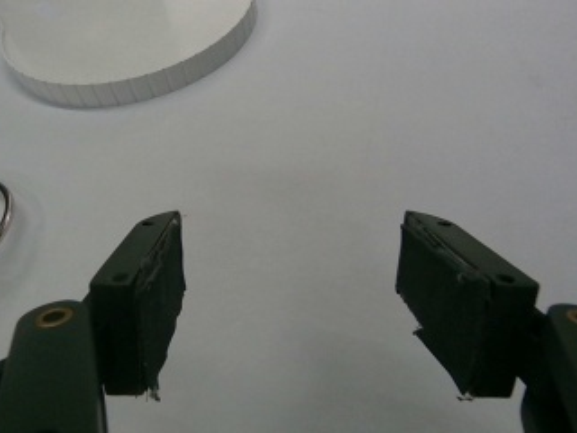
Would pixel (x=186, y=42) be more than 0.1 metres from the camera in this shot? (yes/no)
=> Yes.
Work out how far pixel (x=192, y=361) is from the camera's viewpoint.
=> 13.8 centimetres.
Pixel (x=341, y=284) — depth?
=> 15.3 centimetres.
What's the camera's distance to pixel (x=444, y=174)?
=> 18.1 centimetres.
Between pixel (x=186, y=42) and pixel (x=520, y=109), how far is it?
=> 18.1 centimetres.
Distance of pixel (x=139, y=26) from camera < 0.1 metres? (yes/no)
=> No.
